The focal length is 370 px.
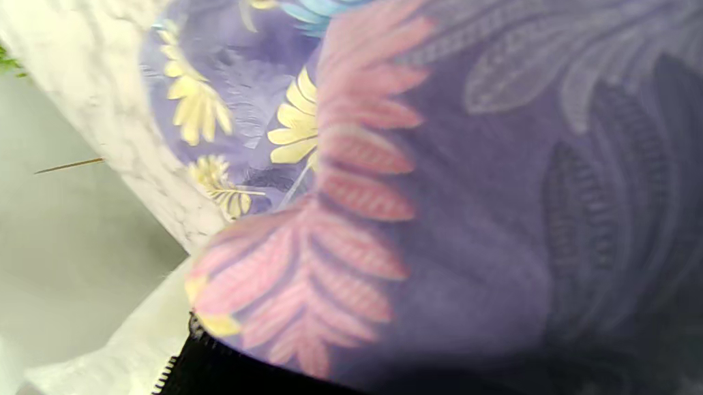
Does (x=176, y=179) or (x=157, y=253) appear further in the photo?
(x=157, y=253)

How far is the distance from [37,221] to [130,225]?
4.82 inches

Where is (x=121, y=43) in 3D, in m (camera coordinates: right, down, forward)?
(-0.186, -0.125, 0.304)

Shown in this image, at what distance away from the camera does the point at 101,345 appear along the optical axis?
0.61 meters

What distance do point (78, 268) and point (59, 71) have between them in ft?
1.04

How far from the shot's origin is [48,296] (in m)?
0.55

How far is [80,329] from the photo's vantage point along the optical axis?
585 millimetres

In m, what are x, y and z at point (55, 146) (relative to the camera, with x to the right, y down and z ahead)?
(-0.433, -0.076, 0.555)

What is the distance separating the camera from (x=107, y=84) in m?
0.36

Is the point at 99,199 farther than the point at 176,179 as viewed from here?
Yes

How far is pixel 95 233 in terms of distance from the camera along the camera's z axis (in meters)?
0.60

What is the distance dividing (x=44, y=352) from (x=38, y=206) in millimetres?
211

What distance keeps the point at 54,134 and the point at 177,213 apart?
24.0cm

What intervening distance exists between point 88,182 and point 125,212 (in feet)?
0.23

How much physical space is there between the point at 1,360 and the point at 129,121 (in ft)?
1.32

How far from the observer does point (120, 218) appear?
62.3cm

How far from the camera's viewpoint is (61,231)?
22.15 inches

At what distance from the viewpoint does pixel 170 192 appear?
46.1 centimetres

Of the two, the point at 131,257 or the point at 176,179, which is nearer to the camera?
the point at 176,179

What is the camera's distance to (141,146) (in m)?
0.42

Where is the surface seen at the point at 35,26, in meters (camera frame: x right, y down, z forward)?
(-0.308, -0.167, 0.367)
